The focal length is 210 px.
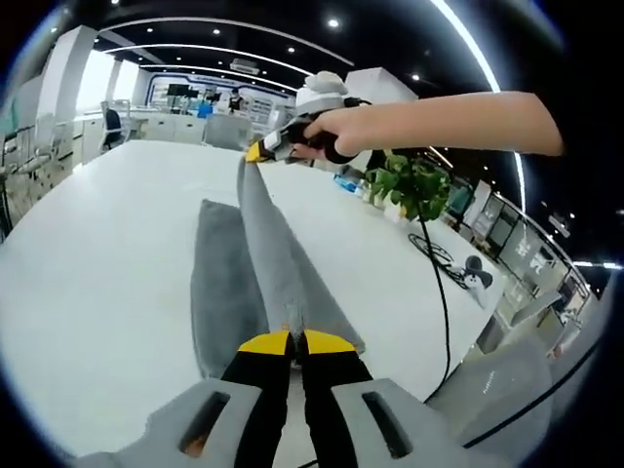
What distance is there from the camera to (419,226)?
98.0 cm

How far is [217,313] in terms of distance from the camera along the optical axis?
211mm

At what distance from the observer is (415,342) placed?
0.894 feet

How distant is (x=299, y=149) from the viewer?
0.268m

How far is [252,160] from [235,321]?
241mm

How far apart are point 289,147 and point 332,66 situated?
5.018m

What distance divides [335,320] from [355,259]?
19.7 centimetres

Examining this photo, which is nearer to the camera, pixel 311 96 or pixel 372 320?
pixel 311 96

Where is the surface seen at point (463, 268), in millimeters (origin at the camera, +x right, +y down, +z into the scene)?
(632, 123, 639)

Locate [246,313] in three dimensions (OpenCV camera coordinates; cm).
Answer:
(-7.0, 9.0, 22.7)

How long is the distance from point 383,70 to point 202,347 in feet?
13.116

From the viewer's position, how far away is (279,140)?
0.259 m

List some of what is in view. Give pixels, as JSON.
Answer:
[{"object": "green plant", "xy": [414, 185]}, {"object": "black cable", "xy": [442, 292]}, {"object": "white desk", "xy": [88, 253]}]

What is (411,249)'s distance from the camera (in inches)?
24.79

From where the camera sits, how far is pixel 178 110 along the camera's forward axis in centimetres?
403.4

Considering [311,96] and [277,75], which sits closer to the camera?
[311,96]

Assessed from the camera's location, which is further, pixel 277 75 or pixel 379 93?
pixel 277 75

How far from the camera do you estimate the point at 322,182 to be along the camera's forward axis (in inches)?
36.94
